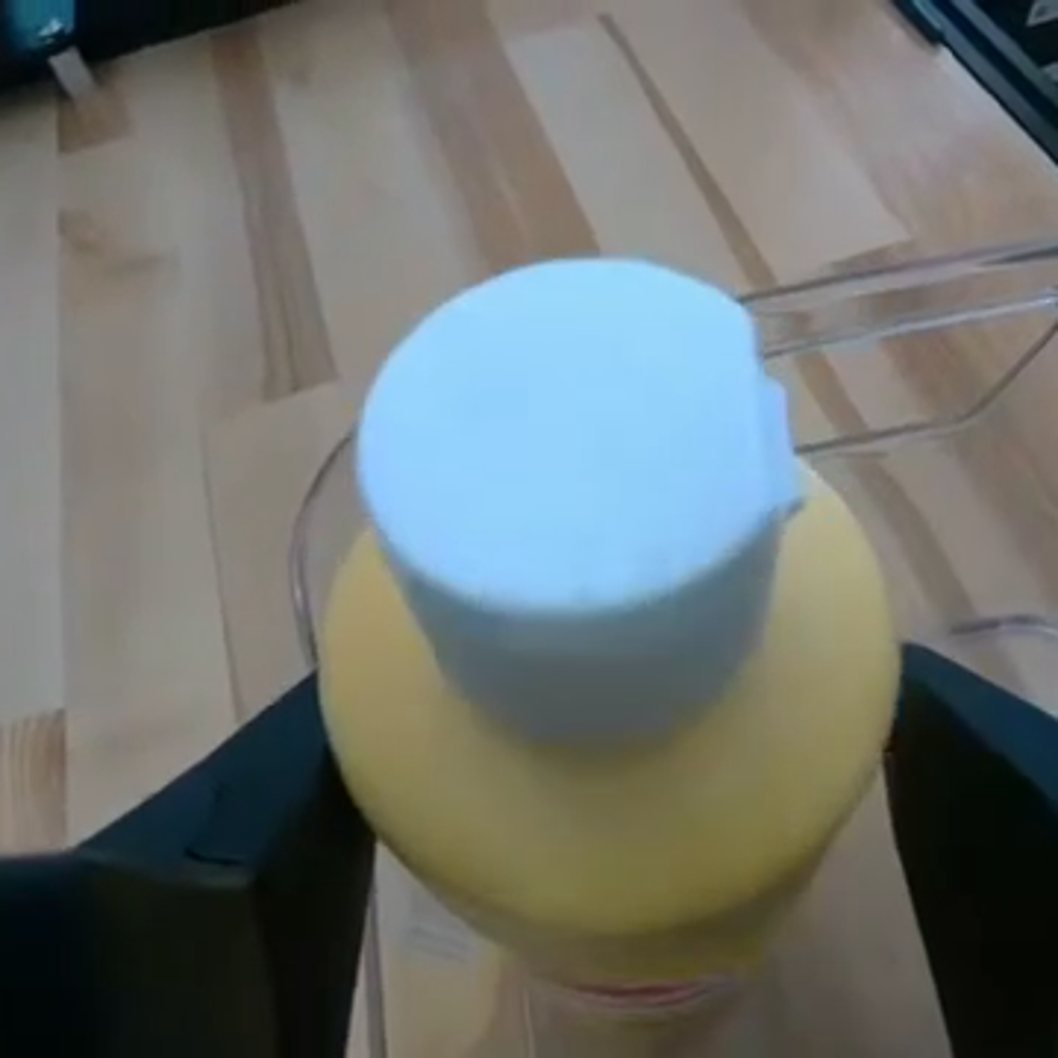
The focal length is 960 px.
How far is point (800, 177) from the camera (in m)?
0.311
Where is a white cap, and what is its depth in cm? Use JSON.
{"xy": [577, 459], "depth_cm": 5.7}
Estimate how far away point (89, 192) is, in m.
0.359
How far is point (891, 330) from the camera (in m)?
0.272
